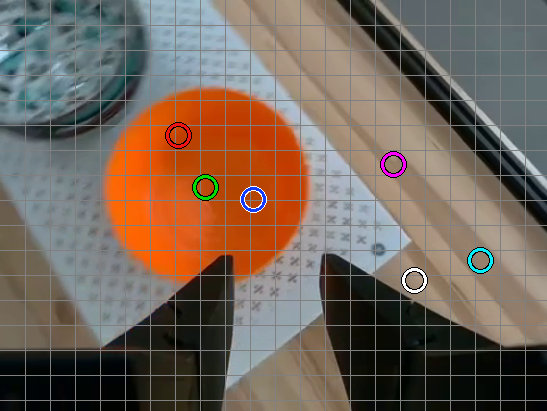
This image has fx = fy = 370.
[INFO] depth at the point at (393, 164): 42.8 cm
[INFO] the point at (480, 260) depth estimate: 40.9 cm
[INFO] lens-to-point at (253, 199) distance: 25.1 cm
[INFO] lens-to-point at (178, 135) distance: 23.1 cm
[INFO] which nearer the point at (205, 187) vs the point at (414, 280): the point at (205, 187)
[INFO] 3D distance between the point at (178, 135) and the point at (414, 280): 29.5 cm
